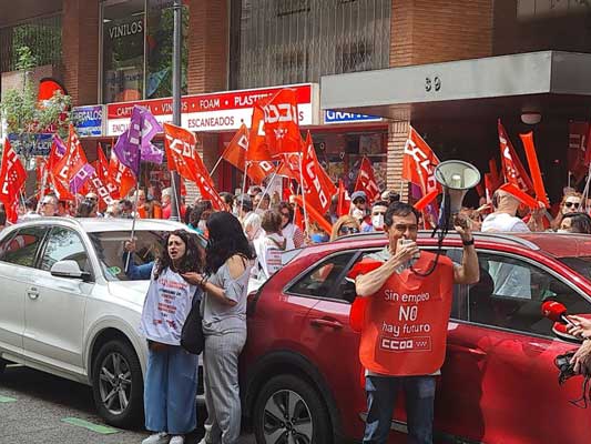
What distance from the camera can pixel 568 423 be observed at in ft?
16.0

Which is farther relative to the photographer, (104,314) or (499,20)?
(499,20)

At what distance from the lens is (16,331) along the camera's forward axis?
883cm

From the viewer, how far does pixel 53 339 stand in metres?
8.38

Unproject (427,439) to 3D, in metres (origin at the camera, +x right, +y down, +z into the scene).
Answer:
(0.71, 1.16, 5.41)

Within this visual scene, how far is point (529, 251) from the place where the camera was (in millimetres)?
5458

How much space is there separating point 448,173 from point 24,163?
20.8m

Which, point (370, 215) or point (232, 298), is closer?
point (232, 298)

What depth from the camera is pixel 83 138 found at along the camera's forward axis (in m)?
24.7

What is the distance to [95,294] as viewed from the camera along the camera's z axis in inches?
312

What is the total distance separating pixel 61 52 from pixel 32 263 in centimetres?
1785

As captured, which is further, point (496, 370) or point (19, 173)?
point (19, 173)

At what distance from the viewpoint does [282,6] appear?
19627 mm

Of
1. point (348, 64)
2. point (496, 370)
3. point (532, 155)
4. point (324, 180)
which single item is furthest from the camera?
point (348, 64)

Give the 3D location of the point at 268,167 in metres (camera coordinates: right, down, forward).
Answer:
(-0.36, -0.74, 13.48)

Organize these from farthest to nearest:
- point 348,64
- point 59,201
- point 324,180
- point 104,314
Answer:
point 348,64
point 59,201
point 324,180
point 104,314

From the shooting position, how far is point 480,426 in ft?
17.4

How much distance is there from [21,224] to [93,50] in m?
16.6

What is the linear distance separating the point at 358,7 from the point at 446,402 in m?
13.1

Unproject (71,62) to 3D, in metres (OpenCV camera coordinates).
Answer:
(-5.60, -3.98, 24.97)

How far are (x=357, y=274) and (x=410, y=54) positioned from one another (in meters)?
11.0

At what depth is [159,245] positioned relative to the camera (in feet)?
24.9

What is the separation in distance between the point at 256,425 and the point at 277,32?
14.1 meters
